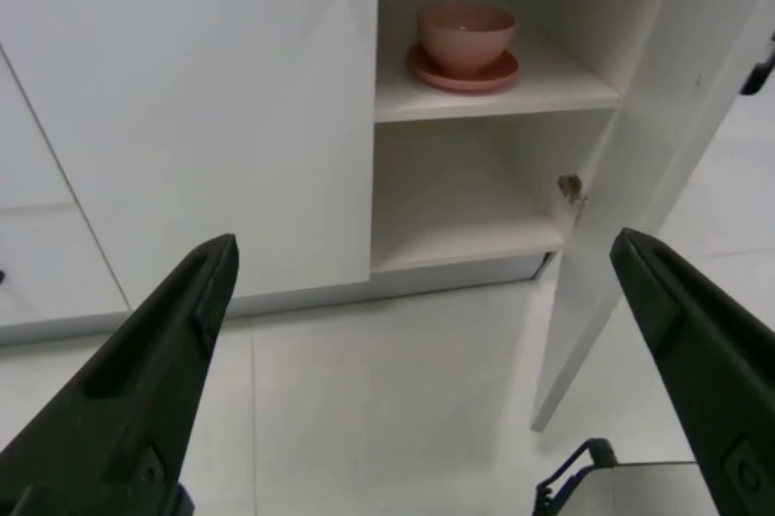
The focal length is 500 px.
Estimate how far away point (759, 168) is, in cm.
133.6
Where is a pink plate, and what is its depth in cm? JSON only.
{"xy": [501, 73], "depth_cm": 66.6}
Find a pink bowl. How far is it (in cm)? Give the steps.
Location: (466, 43)
Edge pixels: (421, 40), (509, 40)
Span in pixels = 509 - 421 = 88 px
True span ≈ 11.6 cm
Distance from the camera = focal length · true span / span in pixels = 500 · 11.6 / 88 = 65.9 cm
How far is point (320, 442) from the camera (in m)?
0.695
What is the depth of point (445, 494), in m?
0.657
